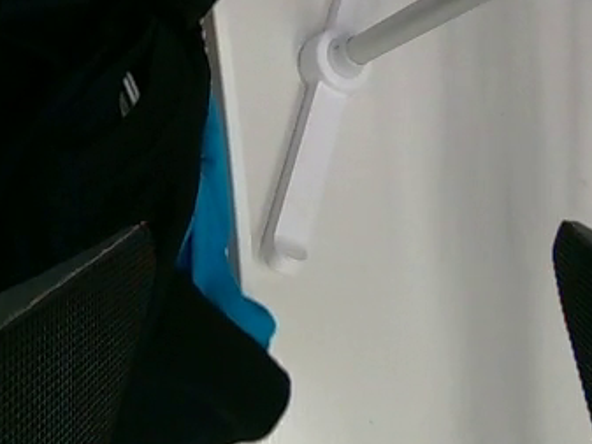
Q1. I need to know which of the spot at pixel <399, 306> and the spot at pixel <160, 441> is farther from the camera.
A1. the spot at pixel <399, 306>

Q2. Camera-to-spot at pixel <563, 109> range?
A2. 69.8 cm

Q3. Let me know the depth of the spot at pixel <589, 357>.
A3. 12.7 cm

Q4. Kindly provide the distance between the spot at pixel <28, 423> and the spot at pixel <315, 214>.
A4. 44.6 cm

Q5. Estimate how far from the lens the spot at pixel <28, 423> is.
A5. 10.1 cm

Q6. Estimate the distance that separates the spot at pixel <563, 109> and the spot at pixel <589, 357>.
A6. 63.2 cm

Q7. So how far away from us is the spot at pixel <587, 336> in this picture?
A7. 12.7 cm

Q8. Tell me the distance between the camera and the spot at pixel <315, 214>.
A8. 54.3 cm

